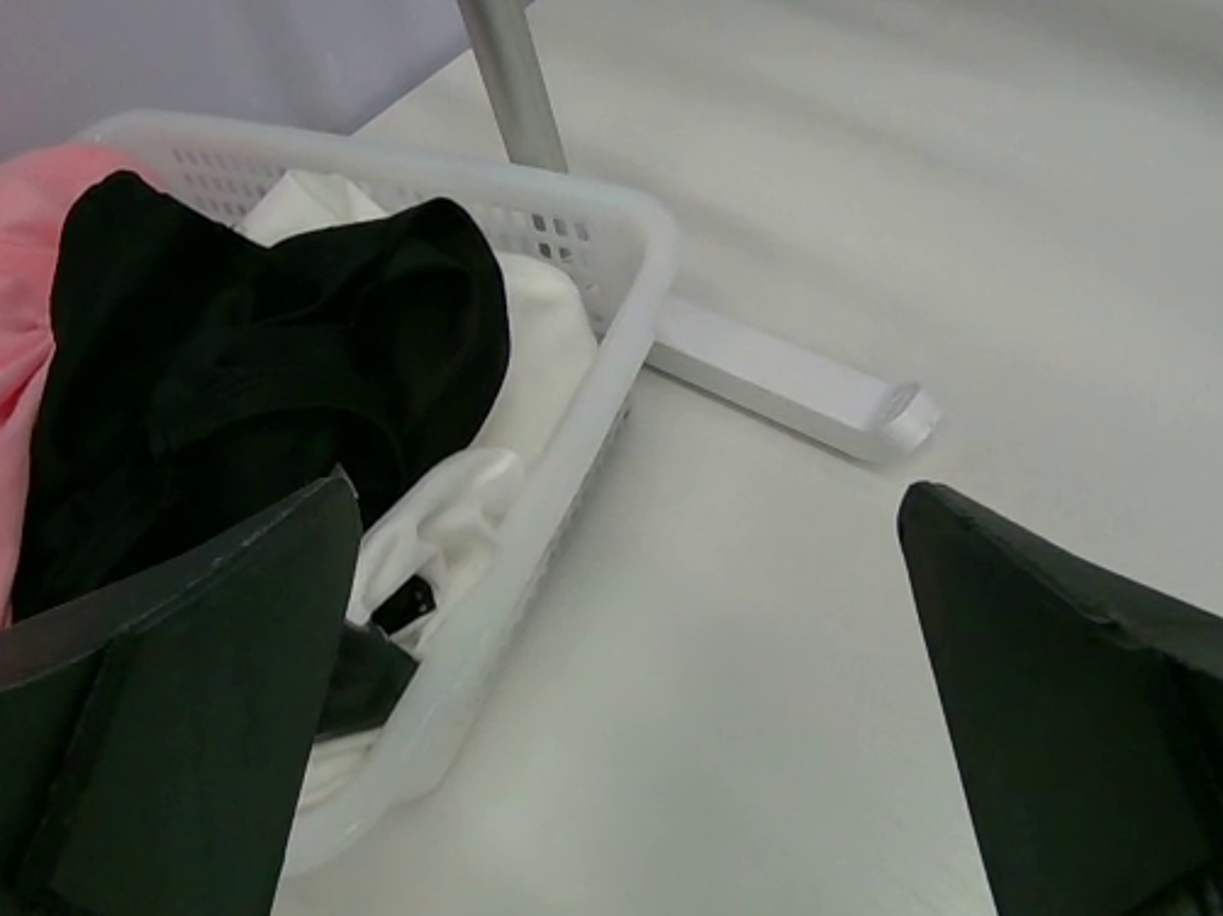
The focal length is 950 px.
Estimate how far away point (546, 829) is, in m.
0.341
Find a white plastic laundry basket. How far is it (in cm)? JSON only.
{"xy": [605, 235], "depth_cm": 37.7}
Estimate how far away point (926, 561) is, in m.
0.140
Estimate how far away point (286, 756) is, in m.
0.118
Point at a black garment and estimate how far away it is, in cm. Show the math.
Position in the image: (225, 369)
Edge pixels: (45, 393), (477, 429)
Span in pixels = sqrt((477 - 45)^2 + (429 - 393)^2) = 433 px
Physical span ≈ 13.0 cm
Distance from the camera = focal length * physical span / span in pixels = 950 * 13.0 / 433 = 28.5 cm
